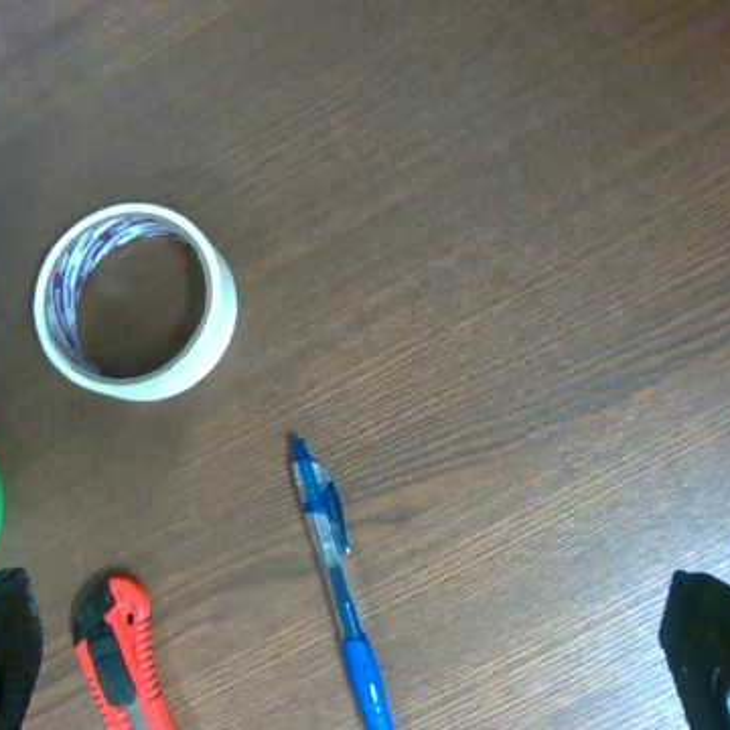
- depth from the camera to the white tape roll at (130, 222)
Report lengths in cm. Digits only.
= 31.4
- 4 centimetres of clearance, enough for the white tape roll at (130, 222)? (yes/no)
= No.
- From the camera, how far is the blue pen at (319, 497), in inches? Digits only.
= 11.5
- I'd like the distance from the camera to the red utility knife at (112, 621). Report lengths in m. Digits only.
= 0.289
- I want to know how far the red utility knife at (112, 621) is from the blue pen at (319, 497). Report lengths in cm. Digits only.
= 10.6
